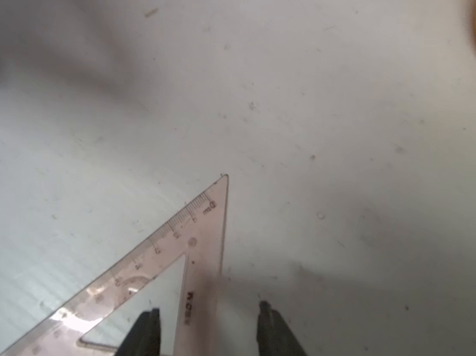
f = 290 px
Question: Tell me whether the jaws would still fall short of the pinkish set square at pixel 146,261 once pushed 49 mm along their axis.
Answer: no

Question: For alignment with the pinkish set square at pixel 146,261, is a rightward move of the end effector required?
Answer: no

